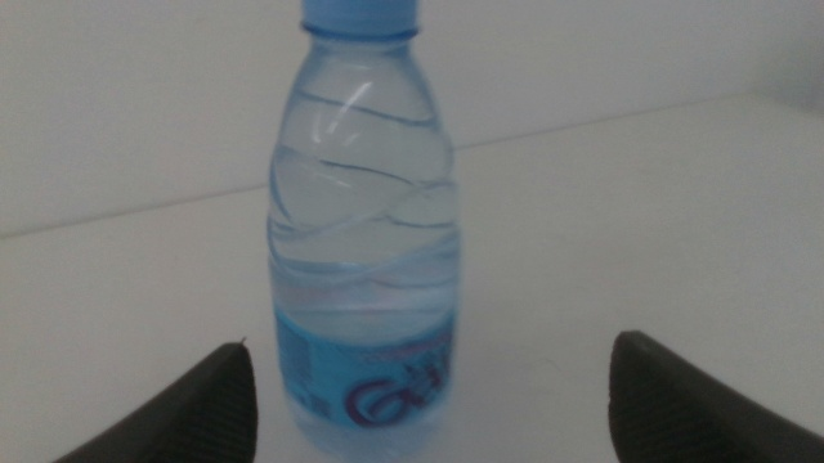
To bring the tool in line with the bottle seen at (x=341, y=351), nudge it left.
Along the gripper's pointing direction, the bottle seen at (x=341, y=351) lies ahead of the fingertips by 0.060 meters.
